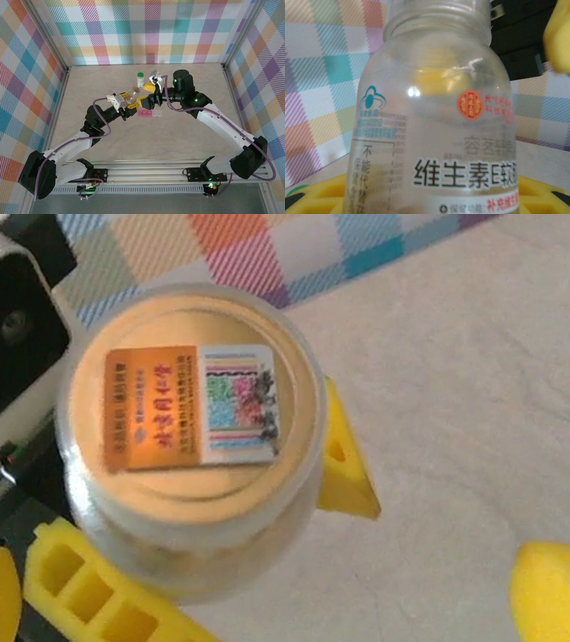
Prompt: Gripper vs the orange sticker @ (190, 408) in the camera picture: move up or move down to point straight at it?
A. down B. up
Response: B

